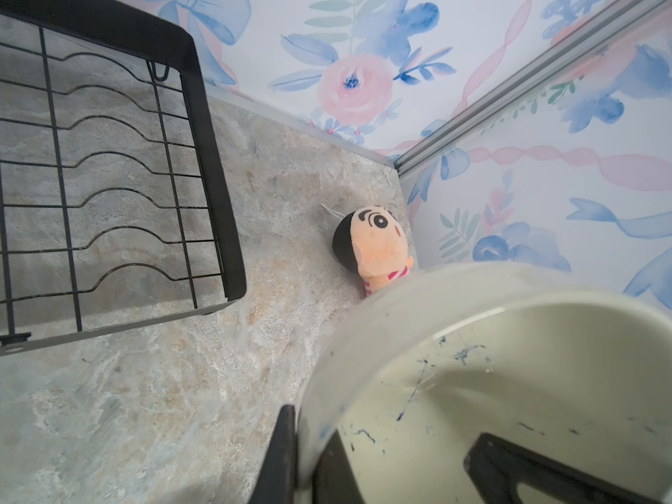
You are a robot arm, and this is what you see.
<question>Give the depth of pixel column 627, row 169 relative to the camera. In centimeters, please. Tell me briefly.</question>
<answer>Somewhere near 45.0 centimeters.</answer>
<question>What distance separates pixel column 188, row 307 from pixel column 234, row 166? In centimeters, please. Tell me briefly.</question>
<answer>Best guess: 18.1 centimeters.</answer>
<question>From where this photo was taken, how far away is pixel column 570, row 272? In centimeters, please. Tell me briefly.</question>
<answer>Maybe 48.2 centimeters.</answer>
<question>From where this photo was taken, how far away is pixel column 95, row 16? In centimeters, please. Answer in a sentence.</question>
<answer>The camera is 24.8 centimeters from pixel column 95, row 16.</answer>
